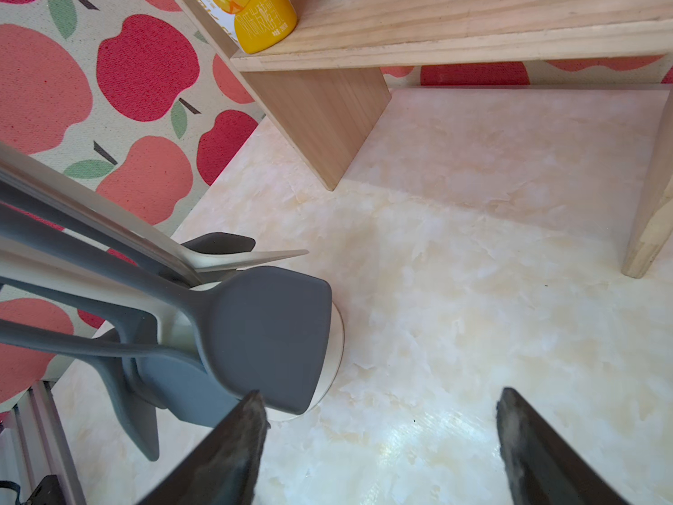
Question: The spatula at column 271, row 339 closer than 19 centimeters to the fingertips?
Answer: Yes.

